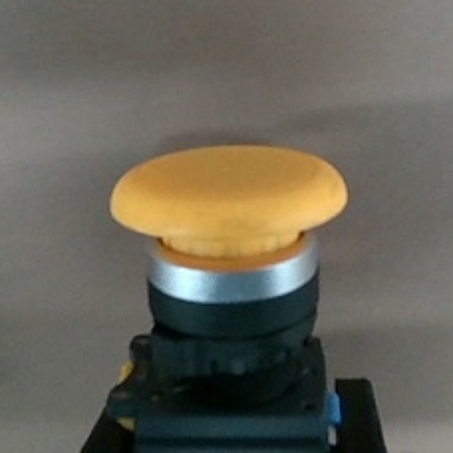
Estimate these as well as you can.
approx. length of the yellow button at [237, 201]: 1.5 in
